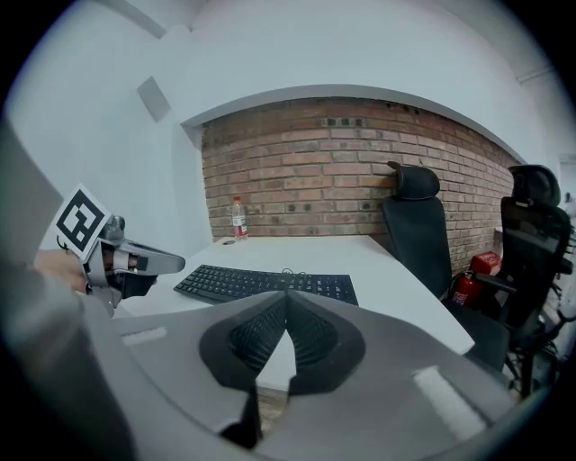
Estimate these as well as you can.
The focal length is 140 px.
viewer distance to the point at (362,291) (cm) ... 28
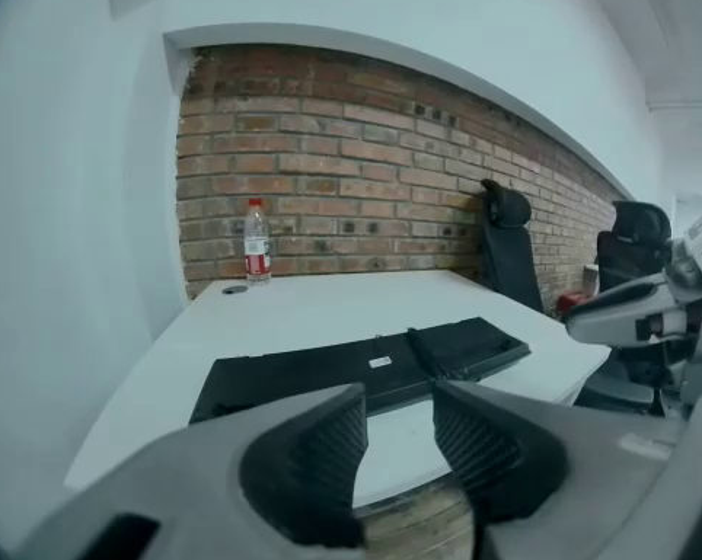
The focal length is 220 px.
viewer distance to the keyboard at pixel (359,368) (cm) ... 26
